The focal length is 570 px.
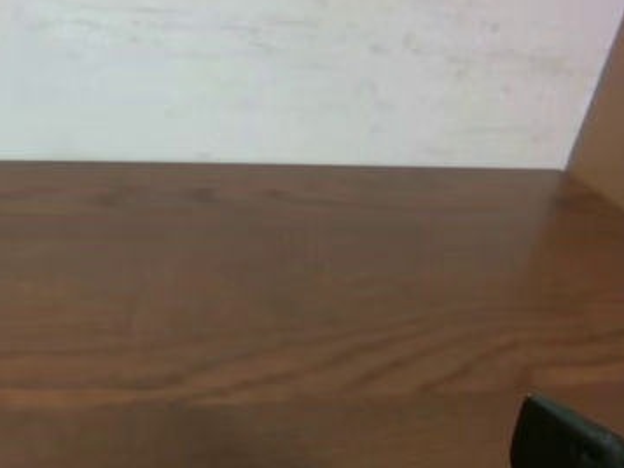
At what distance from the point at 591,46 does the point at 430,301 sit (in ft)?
1.192

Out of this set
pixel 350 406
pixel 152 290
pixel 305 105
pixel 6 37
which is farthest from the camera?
pixel 305 105

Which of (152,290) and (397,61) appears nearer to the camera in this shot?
(152,290)

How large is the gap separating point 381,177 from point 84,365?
1.275ft

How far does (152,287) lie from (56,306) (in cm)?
6.7

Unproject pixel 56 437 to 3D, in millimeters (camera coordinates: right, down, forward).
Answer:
(-127, 102, 263)

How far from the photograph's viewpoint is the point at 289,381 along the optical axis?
0.329 metres

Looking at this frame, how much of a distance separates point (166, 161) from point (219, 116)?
0.235 ft

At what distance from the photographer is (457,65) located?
1.960 feet

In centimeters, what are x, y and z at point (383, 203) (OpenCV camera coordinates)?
(6.5, -2.9, 56.0)

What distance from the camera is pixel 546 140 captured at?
2.192 feet

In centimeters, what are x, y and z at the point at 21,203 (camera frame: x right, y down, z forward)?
(-25.2, -2.7, 46.2)

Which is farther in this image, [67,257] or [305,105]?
[305,105]

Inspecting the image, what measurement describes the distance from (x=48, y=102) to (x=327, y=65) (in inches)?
10.69

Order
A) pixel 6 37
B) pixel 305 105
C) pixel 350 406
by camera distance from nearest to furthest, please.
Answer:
pixel 350 406
pixel 6 37
pixel 305 105

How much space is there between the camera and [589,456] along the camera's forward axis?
8.7 cm

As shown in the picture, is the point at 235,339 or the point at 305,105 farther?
the point at 305,105

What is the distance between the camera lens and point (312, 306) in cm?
39.7

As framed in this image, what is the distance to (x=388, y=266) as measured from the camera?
18.14 inches

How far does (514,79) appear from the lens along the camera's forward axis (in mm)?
621

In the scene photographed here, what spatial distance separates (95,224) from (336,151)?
0.270m

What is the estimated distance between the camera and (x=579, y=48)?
0.623 meters

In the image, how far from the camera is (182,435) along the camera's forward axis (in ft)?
0.919
